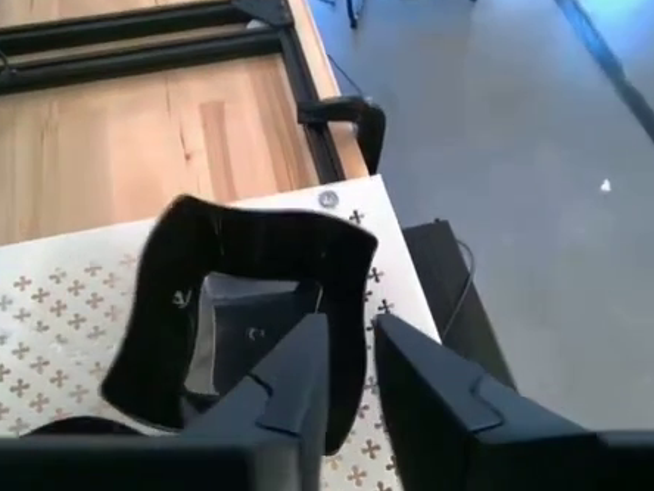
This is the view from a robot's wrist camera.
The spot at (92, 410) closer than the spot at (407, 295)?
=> yes
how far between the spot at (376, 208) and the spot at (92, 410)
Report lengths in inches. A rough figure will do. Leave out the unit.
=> 6
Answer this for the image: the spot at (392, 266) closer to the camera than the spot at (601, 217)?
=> yes
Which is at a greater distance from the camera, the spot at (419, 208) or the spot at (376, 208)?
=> spot at (419, 208)
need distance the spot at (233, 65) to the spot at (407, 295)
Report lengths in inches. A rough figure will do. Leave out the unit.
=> 14
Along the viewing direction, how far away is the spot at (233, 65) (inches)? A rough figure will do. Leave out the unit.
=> 19
